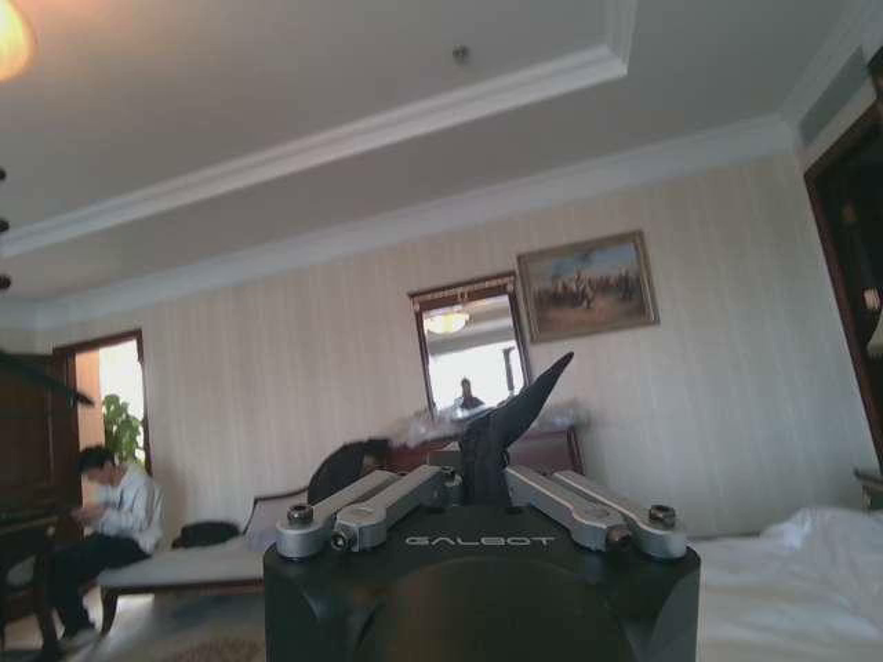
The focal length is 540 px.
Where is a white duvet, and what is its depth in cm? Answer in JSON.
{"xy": [792, 592], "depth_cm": 103.1}
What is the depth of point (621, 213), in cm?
351.7
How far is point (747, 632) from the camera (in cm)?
90.0
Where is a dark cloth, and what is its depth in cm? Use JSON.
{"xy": [80, 562], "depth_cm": 327.4}
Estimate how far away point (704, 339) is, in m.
3.304
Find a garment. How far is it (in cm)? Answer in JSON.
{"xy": [133, 513], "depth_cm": 355.9}
